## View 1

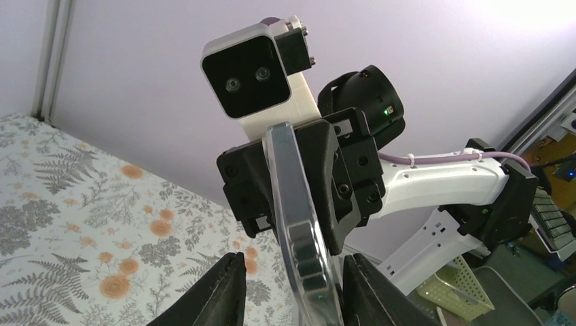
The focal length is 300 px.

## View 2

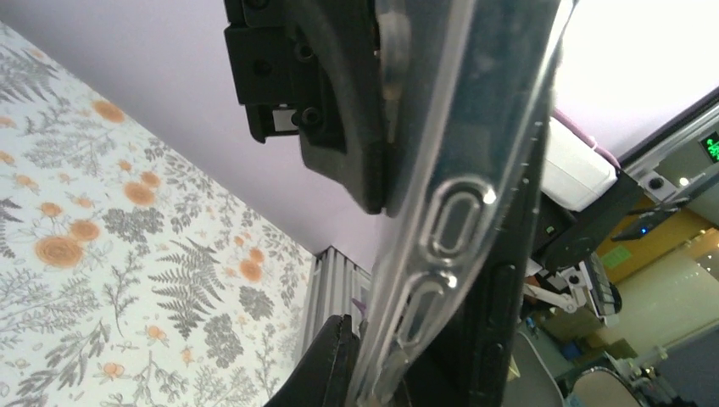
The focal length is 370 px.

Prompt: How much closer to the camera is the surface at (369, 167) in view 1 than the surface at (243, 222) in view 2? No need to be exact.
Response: 46 cm

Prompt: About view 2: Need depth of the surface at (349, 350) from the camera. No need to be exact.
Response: 7 cm

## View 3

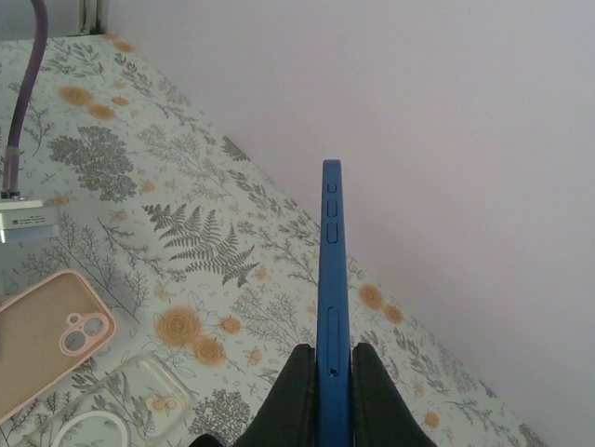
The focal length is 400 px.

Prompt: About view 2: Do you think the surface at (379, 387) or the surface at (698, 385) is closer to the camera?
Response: the surface at (379, 387)

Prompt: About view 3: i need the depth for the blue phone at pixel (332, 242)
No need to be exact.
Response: 12 cm

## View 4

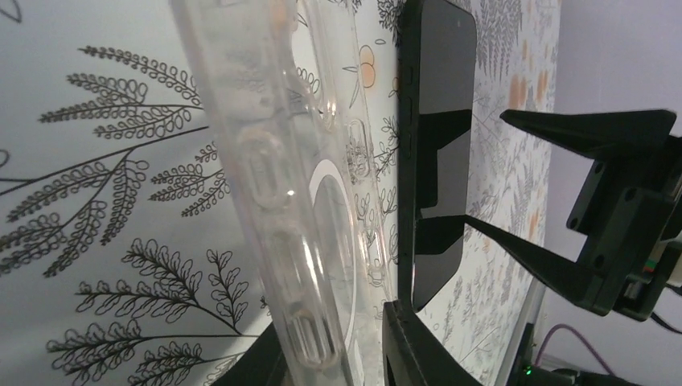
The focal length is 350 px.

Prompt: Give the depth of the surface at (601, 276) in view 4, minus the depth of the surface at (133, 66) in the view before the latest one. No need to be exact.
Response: -48 cm

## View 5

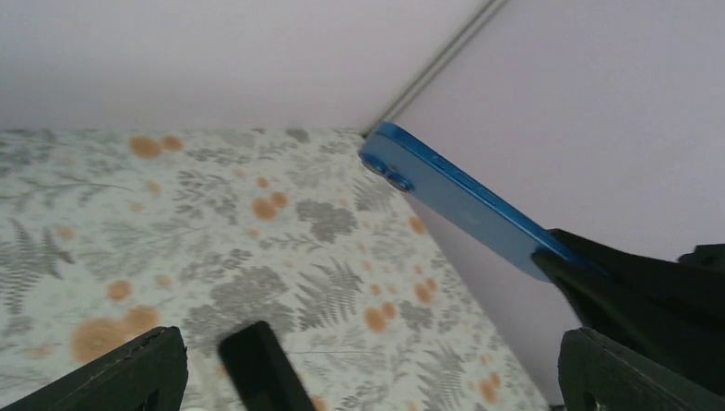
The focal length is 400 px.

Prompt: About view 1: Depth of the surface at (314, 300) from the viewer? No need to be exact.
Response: 8 cm

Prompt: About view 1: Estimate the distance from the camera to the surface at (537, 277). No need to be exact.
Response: 340 cm

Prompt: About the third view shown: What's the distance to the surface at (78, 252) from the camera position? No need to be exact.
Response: 44 cm

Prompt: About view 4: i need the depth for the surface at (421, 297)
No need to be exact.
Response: 18 cm

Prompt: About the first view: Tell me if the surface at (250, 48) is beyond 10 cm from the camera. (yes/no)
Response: yes

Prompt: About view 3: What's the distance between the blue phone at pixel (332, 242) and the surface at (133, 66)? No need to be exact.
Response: 66 cm

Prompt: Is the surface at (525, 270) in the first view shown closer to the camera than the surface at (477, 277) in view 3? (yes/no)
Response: no

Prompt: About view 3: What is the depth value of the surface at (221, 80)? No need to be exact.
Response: 61 cm

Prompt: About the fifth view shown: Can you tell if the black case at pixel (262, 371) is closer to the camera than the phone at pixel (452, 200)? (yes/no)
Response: no

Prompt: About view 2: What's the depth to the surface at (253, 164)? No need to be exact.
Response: 72 cm

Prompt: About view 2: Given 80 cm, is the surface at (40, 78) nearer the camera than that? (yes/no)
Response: yes

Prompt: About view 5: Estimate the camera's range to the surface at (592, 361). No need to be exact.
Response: 8 cm

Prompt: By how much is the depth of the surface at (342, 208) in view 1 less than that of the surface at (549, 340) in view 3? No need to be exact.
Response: 29 cm

